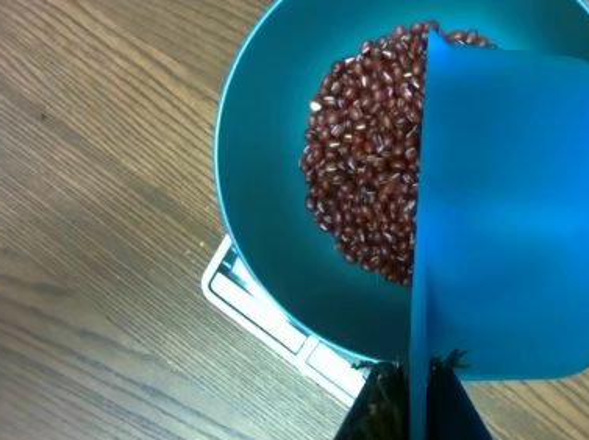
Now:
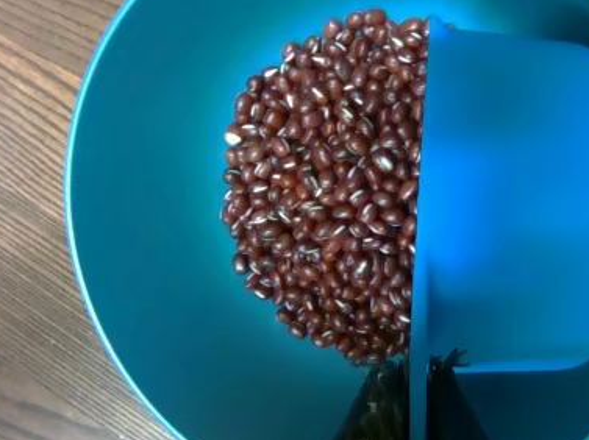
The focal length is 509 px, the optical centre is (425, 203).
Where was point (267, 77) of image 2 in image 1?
[347, 63]
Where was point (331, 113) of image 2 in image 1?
[394, 92]
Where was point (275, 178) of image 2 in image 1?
[347, 137]
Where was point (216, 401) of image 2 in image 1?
[300, 291]
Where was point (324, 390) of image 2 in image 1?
[371, 300]
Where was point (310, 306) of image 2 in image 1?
[362, 238]
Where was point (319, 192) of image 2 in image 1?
[381, 149]
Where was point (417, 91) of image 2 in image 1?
hidden
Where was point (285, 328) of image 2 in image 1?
[340, 255]
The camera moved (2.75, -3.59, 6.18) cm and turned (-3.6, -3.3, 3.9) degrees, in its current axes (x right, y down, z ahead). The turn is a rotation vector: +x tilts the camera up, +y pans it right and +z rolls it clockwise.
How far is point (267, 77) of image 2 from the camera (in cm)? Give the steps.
Match in image 1: (347, 63)
Lens distortion: small
Corrected for the turn = (347, 63) rotated by (3.6, 3.3, -3.9) degrees = (365, 34)
Shift in x = 365 − 267 = 98 px
Pixels from centre = 365 − 425 = -60 px
Depth = (focal length × move right − pixels from centre × move ahead) ÷ shift = (509 × 2.75 − (-60) × 6.18) ÷ 98 = (1399.75 − (-370.8)) ÷ 98 = 1770.55 ÷ 98 = 18.1 cm
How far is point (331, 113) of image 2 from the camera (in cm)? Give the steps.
Match in image 1: (394, 92)
Lens distortion: small
Corrected for the turn = (394, 92) rotated by (3.6, 3.3, -3.9) degrees = (414, 60)
Shift in x = 414 − 331 = 83 px
Pixels from centre = 414 − 425 = -11 px
Depth = (focal length × move right − pixels from centre × move ahead) ÷ shift = (509 × 2.75 − (-11) × 6.18) ÷ 83 = (1399.75 − (-67.98)) ÷ 83 = 1467.73 ÷ 83 = 17.7 cm
